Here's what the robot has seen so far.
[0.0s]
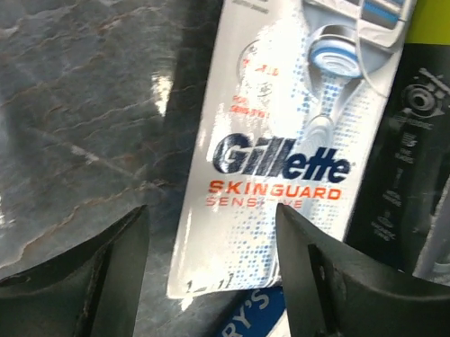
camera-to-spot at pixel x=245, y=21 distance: 14 cm.
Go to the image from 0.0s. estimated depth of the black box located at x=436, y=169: 19 cm.
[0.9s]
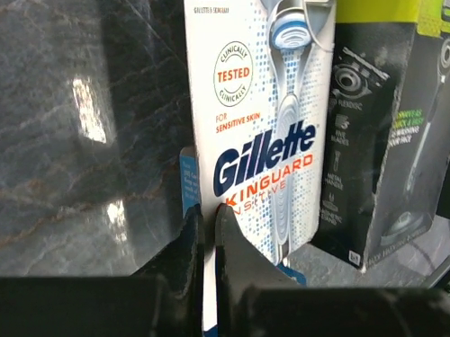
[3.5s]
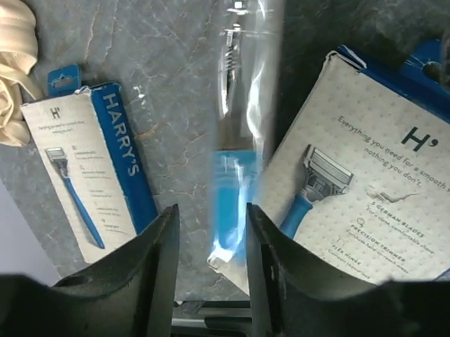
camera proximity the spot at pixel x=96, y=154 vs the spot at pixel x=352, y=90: The spot at pixel x=352, y=90.
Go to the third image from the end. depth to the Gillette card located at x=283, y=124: 16 cm.
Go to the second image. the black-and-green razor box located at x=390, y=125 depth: 18 cm.
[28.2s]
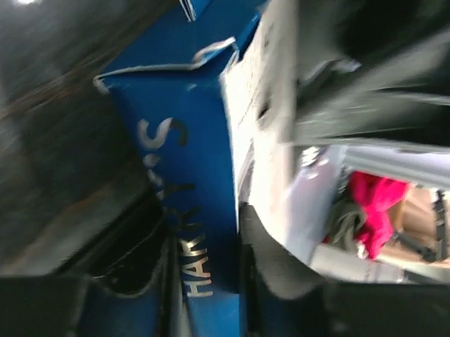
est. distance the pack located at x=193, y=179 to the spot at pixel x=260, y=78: 5 cm.
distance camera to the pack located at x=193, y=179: 10 cm.
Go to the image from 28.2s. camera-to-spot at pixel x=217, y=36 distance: 9 cm.
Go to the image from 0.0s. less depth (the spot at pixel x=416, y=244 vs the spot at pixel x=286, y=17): The spot at pixel x=286, y=17.
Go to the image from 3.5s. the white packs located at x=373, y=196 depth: 19 cm.
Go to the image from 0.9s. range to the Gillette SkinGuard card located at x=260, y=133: 16 cm.
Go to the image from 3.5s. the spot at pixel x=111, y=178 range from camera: 31 cm.
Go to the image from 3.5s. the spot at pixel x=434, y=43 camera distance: 17 cm.
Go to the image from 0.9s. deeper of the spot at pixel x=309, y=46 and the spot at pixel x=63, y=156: The spot at pixel x=309, y=46.
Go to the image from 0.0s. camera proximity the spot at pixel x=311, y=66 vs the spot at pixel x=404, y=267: The spot at pixel x=311, y=66.
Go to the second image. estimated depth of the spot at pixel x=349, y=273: 32 cm.
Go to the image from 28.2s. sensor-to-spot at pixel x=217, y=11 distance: 11 cm.
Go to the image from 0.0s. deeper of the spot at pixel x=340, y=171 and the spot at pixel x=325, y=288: The spot at pixel x=340, y=171.
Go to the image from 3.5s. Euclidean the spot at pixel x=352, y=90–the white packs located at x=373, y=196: 6 cm.
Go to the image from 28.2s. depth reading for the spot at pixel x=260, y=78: 12 cm.
